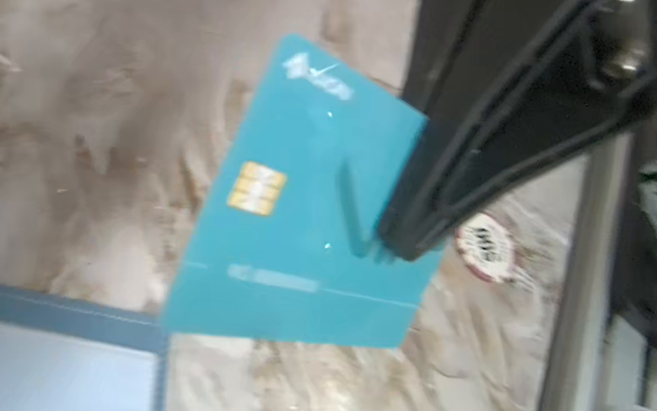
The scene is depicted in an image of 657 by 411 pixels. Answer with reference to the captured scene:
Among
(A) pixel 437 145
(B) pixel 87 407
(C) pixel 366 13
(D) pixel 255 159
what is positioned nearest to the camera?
(D) pixel 255 159

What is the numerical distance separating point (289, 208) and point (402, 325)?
0.06 meters

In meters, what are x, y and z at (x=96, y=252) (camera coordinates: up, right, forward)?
(-0.019, -0.097, 0.227)

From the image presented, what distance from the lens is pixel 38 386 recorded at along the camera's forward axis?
0.19m

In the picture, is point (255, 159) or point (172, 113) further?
point (172, 113)

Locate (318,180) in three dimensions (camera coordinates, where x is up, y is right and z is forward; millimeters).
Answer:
(5, -3, 115)

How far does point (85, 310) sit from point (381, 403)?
0.461 feet

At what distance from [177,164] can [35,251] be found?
0.07 metres

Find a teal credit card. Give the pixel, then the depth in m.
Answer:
(291,212), 0.113 m

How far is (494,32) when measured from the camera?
12.7 cm

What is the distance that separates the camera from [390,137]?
0.413ft

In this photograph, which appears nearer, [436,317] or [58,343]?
[58,343]

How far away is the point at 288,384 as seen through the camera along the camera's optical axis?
0.26 metres

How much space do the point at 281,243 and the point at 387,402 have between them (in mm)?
186

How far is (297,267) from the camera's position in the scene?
0.395 feet

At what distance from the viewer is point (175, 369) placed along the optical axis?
0.759 feet

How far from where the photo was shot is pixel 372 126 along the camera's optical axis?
12.0 cm

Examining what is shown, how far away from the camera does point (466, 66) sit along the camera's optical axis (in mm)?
129
